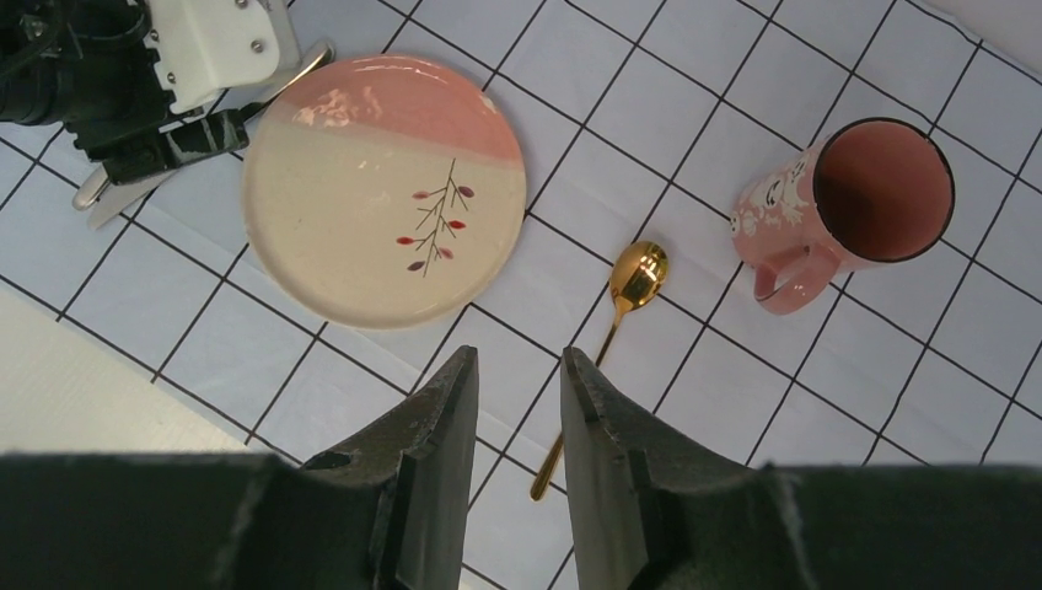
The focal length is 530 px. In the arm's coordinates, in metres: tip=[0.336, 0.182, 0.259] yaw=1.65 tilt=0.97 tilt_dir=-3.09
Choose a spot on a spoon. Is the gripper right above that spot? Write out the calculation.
Spoon: pixel (642, 264)
Where the gripper would land: (505, 341)
Offset right in the image ≈ 0.099 m
Offset up in the image ≈ 0.056 m
Image right, in the arm's axes = (cos(yaw), sin(yaw)) = (cos(1.65), sin(1.65)) = (-0.079, 0.997)
Image up, in the arm's axes = (-sin(yaw), cos(yaw)) = (-0.997, -0.079)
Move = offset right * image right + offset up * image up = 0.099 * (-0.079, 0.997) + 0.056 * (-0.997, -0.079) = (-0.064, 0.094) m
Target = tip + move = (0.336, 0.182) + (-0.064, 0.094) = (0.272, 0.276) m
Distance to move = sqrt((-0.064)^2 + 0.094^2) = 0.114 m
Lined up (within 0.02 m)? 0.114 >= 0.02, so no
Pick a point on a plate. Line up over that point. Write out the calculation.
Plate: pixel (385, 166)
Where the gripper would land: (505, 341)
Offset right in the image ≈ -0.092 m
Offset up in the image ≈ 0.132 m
Image right, in the arm's axes = (cos(yaw), sin(yaw)) = (cos(1.65), sin(1.65)) = (-0.079, 0.997)
Image up, in the arm's axes = (-sin(yaw), cos(yaw)) = (-0.997, -0.079)
Move = offset right * image right + offset up * image up = -0.092 * (-0.079, 0.997) + 0.132 * (-0.997, -0.079) = (-0.124, -0.102) m
Target = tip + move = (0.336, 0.182) + (-0.124, -0.102) = (0.212, 0.080) m
Distance to move = sqrt((-0.124)^2 + (-0.102)^2) = 0.161 m
Lined up before moving (within 0.02 m)? 0.161 >= 0.02, so no
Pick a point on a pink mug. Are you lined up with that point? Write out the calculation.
Pink mug: pixel (848, 212)
Where the gripper would land: (505, 341)
Offset right in the image ≈ 0.241 m
Offset up in the image ≈ 0.091 m
Image right, in the arm's axes = (cos(yaw), sin(yaw)) = (cos(1.65), sin(1.65)) = (-0.079, 0.997)
Image up, in the arm's axes = (-sin(yaw), cos(yaw)) = (-0.997, -0.079)
Move = offset right * image right + offset up * image up = 0.241 * (-0.079, 0.997) + 0.091 * (-0.997, -0.079) = (-0.110, 0.233) m
Target = tip + move = (0.336, 0.182) + (-0.110, 0.233) = (0.226, 0.415) m
Distance to move = sqrt((-0.110)^2 + 0.233^2) = 0.258 m
Lined up (within 0.02 m)? 0.258 >= 0.02, so no
